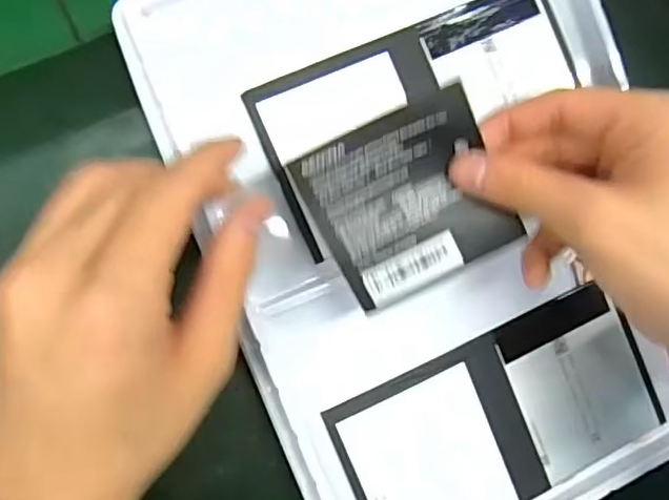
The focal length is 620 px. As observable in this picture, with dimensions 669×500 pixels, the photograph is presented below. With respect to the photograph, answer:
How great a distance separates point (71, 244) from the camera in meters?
0.20

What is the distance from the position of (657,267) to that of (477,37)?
163 millimetres

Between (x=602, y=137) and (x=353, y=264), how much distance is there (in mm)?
112

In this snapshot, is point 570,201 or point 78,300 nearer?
point 78,300

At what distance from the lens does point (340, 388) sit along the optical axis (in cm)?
31.2

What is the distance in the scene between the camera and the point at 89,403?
0.19 meters

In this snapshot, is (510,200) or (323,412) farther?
(323,412)

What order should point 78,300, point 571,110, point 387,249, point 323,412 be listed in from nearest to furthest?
1. point 78,300
2. point 571,110
3. point 387,249
4. point 323,412

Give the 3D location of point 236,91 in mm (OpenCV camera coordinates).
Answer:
(-48, -77, 300)

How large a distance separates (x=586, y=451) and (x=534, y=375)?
2.04 inches

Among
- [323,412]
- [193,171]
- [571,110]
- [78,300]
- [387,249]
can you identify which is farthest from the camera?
[323,412]

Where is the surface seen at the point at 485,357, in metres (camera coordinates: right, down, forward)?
(0.079, 0.056, 0.322)

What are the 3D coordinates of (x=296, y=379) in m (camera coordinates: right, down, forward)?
(-0.019, 0.063, 0.299)

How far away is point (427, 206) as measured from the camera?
0.27 meters

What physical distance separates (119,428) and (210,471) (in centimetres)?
13.0

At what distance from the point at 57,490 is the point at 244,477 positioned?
0.447 feet

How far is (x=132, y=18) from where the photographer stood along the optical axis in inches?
11.17

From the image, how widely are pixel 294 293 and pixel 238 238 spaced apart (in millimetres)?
84

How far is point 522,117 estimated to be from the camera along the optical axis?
9.97 inches

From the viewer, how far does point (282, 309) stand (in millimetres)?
297

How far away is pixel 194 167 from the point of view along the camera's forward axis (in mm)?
214

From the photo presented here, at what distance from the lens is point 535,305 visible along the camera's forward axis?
0.33 meters

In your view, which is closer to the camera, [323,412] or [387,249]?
[387,249]
